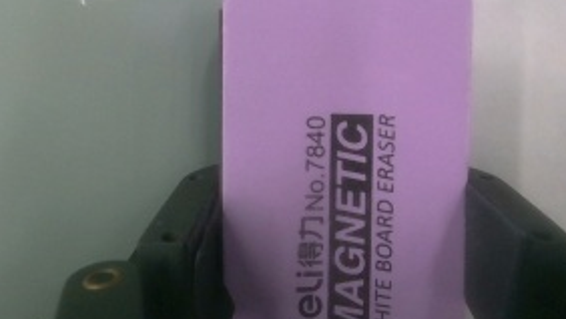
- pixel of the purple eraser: 346,161
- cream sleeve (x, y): not in view
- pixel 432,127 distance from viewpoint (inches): 3.2
